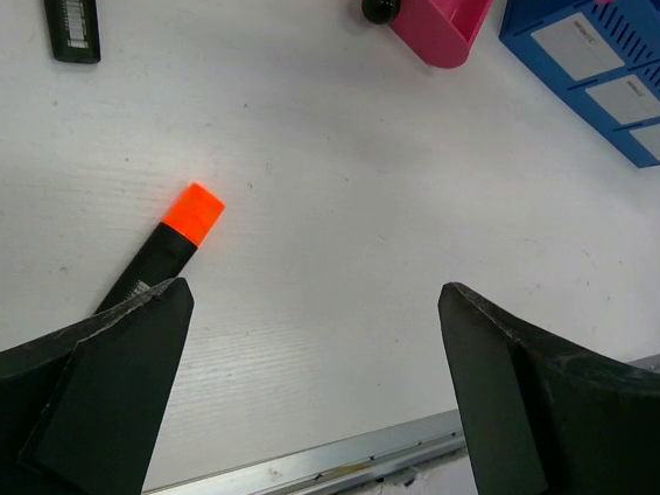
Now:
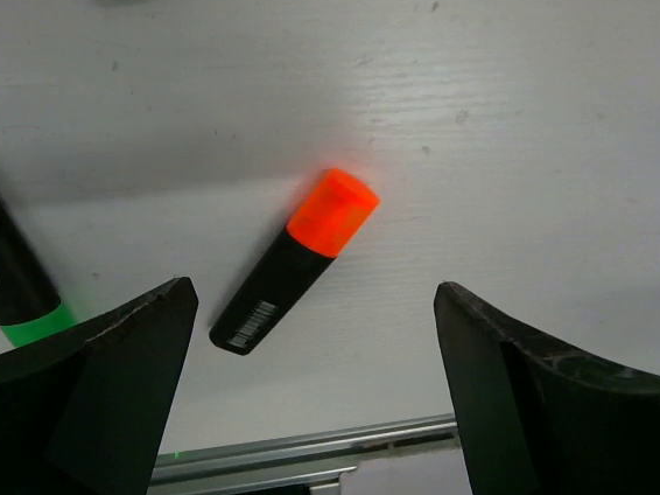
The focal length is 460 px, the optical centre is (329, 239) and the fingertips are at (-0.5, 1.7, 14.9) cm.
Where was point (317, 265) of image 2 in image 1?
[187, 250]
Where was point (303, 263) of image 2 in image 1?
[177, 247]
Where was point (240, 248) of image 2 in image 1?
[120, 245]
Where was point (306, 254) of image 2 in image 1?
[179, 239]
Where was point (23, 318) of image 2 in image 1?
out of view
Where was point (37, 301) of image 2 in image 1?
out of view
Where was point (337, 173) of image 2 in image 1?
[198, 186]
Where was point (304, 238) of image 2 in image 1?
[178, 227]
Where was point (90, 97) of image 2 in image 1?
[31, 119]
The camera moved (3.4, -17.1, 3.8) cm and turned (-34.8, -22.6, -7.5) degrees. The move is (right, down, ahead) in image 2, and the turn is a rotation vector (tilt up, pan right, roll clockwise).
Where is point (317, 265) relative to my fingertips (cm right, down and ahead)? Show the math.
Same point in image 1: (187, 250)
Lens distortion: small
Without the rotation = (187, 250) rotated by (34.8, 22.6, 7.5) degrees = (390, -71)
Shift in y = -71 − 265 = -336 px
Pixels from centre = -71 − 239 = -310 px
Depth = (focal length × move down − pixels from centre × move ahead) ÷ shift = (460 × (-17.1) − (-310) × 3.8) ÷ (-336) = (-7866 − (-1178)) ÷ (-336) = -6688 ÷ (-336) = 19.9 cm
Right of the camera = (x − centre x) × depth ÷ focal length = (317 − 329) × 19.9 ÷ 460 = -0.5 cm
Down from the camera = (y − centre y) × depth ÷ focal length = (265 − 239) × 19.9 ÷ 460 = 1.1 cm
From the fingertips = (right, down, depth) − fingertips = (-0.5, 1.1, 19.9) − (-0.5, 1.7, 14.9) = (0.0, -0.6, 5.0) cm
Is that point where the fingertips would close? no
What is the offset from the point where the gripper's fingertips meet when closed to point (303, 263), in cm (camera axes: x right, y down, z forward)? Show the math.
Same point in image 1: (177, 247)
Lens distortion: small
Without the rotation = (177, 247) rotated by (34.8, 22.6, 7.5) degrees = (379, -76)
Shift in y = -76 − 263 = -339 px
Pixels from centre = -76 − 239 = -315 px
Depth = (focal length × move down − pixels from centre × move ahead) ÷ shift = (460 × (-17.1) − (-315) × 3.8) ÷ (-339) = (-7866 − (-1197)) ÷ (-339) = -6669 ÷ (-339) = 19.7 cm
Right of the camera = (x − centre x) × depth ÷ focal length = (303 − 329) × 19.7 ÷ 460 = -1.1 cm
Down from the camera = (y − centre y) × depth ÷ focal length = (263 − 239) × 19.7 ÷ 460 = 1.0 cm
From the fingertips = (right, down, depth) − fingertips = (-1.1, 1.0, 19.7) − (-0.5, 1.7, 14.9) = (-0.6, -0.7, 4.8) cm
Is that point where the fingertips would close? no
